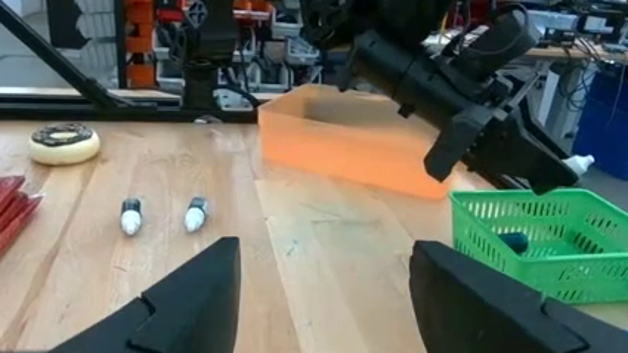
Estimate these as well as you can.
how far is the green basket at pixel (594, 259) away from the gripper tips
Report lengths in centimetres.
35.0 cm.

